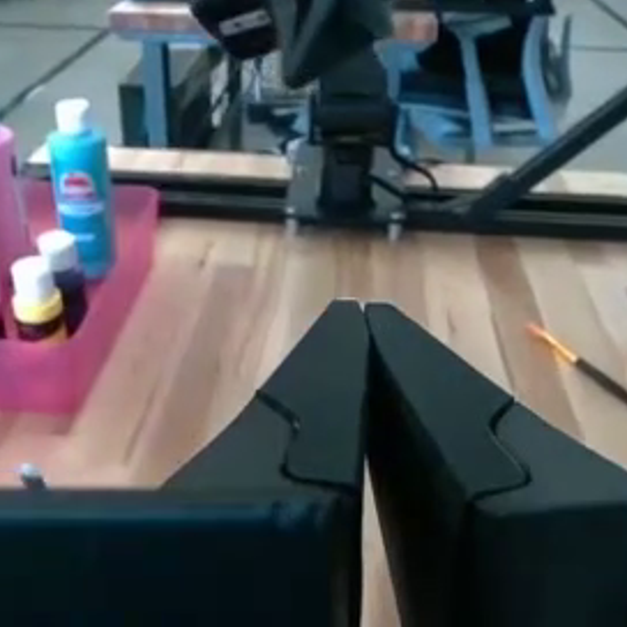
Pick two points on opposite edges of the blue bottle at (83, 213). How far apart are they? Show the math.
Real size ≈ 15.9 cm
Opposite edges: (73, 99), (89, 278)
Size in the image = sqrt((89 - 73)^2 + (278 - 99)^2) = 180 px
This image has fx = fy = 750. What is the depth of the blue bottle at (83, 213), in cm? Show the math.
Distance = focal length * real size / size in the image = 750 * 15.9 / 180 = 66.2 cm
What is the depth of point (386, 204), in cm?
80.0
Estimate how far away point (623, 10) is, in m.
4.950
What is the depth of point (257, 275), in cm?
71.2
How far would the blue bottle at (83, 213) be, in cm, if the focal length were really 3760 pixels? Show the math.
Distance = focal length * real size / size in the image = 3760 * 15.9 / 180 = 332.1 cm
